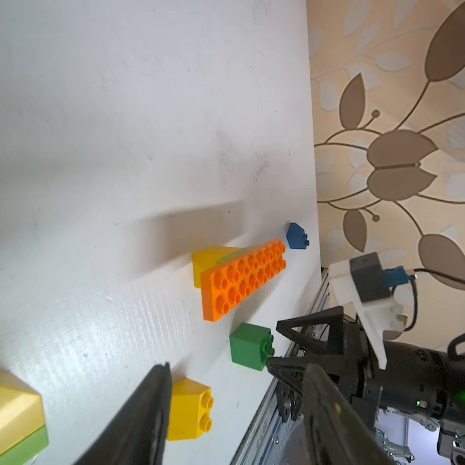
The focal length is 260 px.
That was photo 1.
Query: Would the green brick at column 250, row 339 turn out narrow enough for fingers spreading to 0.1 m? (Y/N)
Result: Y
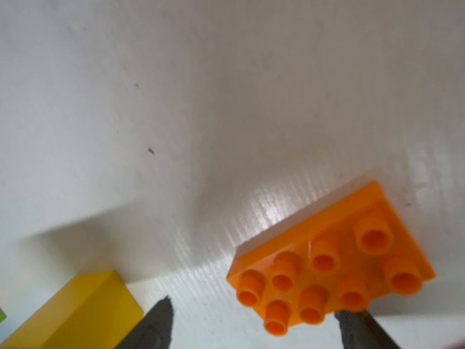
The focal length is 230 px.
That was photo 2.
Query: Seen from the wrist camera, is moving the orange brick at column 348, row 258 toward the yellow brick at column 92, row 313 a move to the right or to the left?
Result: Left
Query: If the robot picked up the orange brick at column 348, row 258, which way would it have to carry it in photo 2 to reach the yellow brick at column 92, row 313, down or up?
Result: Down
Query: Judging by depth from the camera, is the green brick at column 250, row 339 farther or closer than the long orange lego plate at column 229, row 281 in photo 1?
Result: Farther
